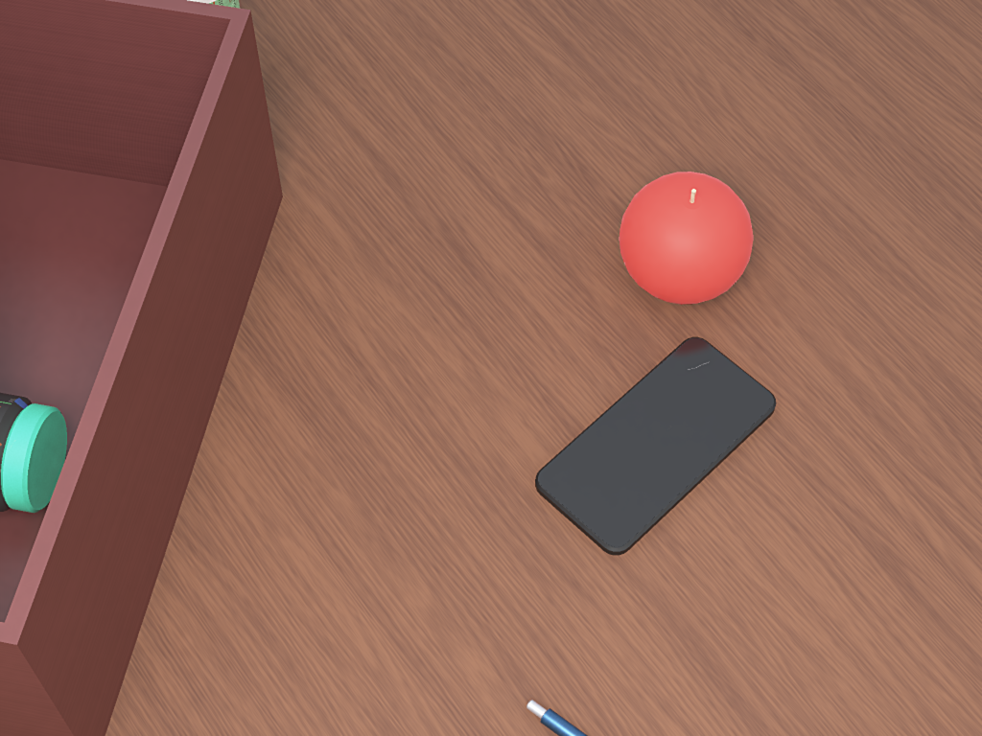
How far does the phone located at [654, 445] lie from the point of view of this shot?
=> About 980 mm.
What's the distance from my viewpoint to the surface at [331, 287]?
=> About 1047 mm.
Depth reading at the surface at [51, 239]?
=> About 1062 mm.
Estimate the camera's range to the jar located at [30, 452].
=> About 917 mm.
